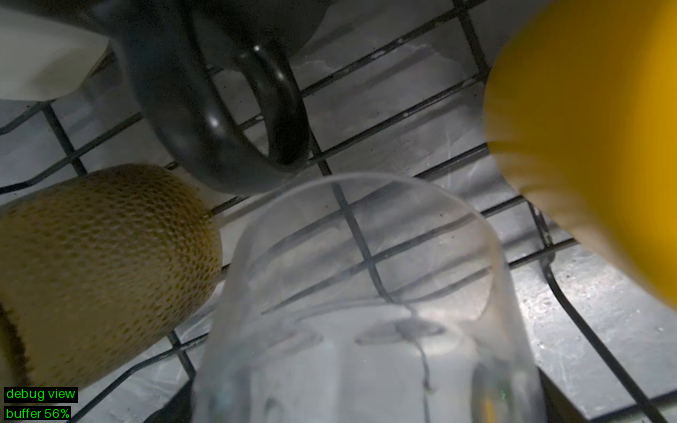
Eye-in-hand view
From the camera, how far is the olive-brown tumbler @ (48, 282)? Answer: The olive-brown tumbler @ (48, 282) sits about 10.9 cm away.
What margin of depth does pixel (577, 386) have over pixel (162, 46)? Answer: It's 11.5 cm farther away.
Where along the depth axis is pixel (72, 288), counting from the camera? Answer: Approximately 11.4 cm.
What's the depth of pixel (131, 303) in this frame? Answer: I'd say 12.9 cm.
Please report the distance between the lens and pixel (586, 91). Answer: 5.6 cm from the camera.
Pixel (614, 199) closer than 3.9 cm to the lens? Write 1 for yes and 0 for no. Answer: 0
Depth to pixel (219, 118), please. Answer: Estimated at 7.5 cm.
